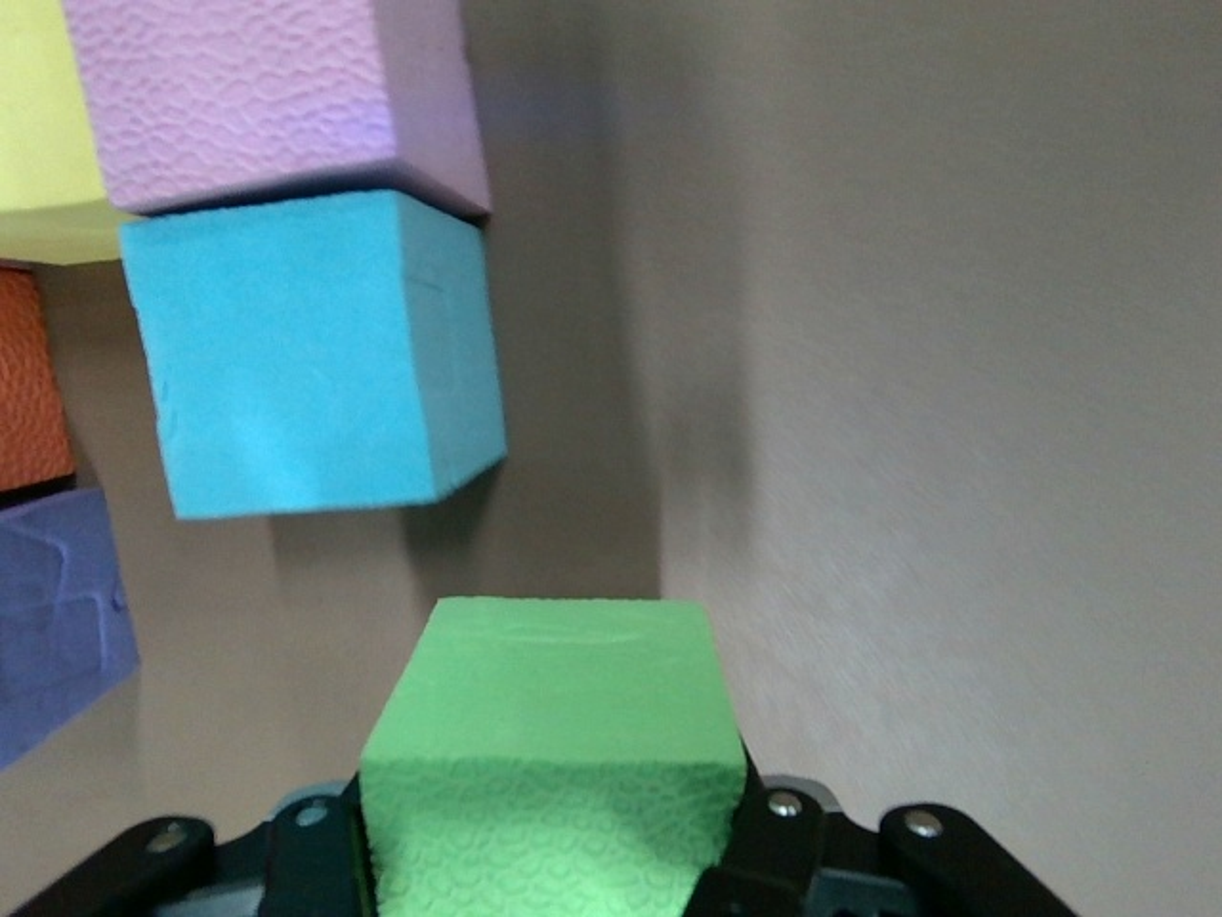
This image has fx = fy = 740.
**For an arm entering from the left edge of the camera's view, which of the yellow block at (58, 218) or the green block at (554, 768) is first in line?
A: the yellow block
B: the green block**
A

**Which of the two gets the larger horizontal pixel coordinate, the green block at (554, 768) or the blue block at (316, 329)?
A: the blue block
B: the green block**
B

**To tow the blue block at (316, 329) further from the centre of the photo, which side of it should the rope be tied to, right or left?
A: left
B: right**
A

